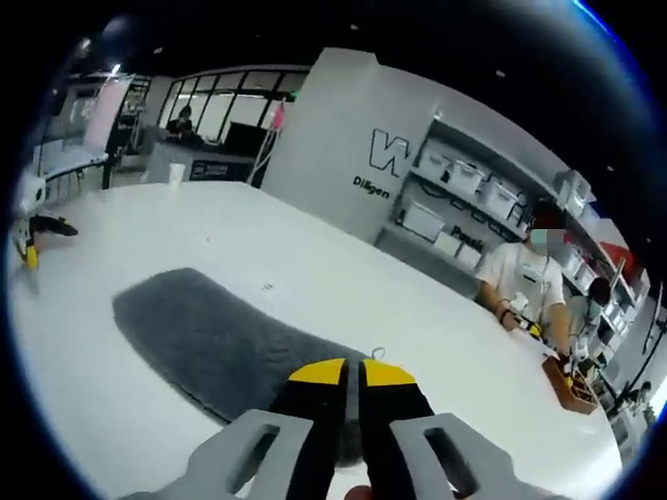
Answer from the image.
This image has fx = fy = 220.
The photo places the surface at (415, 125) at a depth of 2.2 meters.
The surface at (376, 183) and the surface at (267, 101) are 2.7 meters apart.
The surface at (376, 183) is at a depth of 2.5 meters.
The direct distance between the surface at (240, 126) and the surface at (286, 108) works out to 1.4 meters.
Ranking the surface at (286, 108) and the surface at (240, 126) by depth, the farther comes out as the surface at (240, 126).
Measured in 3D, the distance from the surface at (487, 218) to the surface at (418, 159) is 1.1 meters.
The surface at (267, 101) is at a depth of 3.1 meters.
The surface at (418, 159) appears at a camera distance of 2.2 meters.
